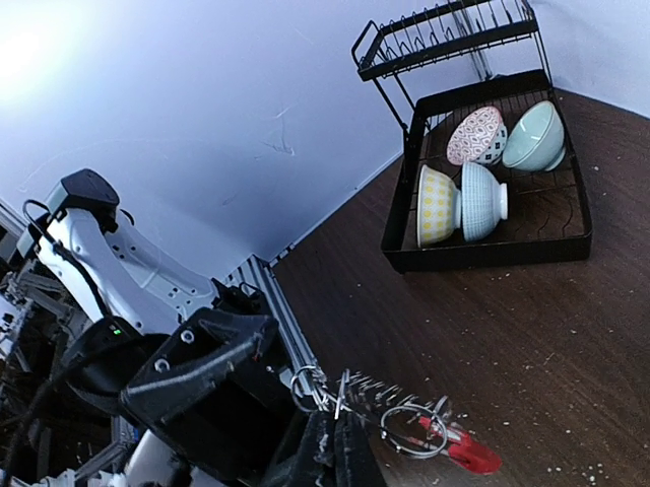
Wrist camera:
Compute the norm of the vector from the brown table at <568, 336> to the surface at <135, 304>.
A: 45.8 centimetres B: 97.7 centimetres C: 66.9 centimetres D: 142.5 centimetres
A

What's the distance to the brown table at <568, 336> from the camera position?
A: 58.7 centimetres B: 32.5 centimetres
B

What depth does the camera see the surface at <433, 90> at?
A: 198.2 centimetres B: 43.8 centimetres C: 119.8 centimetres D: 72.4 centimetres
D

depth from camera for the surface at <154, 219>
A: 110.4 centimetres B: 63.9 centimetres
B

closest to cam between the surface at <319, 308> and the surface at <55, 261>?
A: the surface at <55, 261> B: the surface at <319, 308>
A

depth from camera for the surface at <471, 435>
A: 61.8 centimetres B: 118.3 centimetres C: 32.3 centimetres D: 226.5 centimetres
C

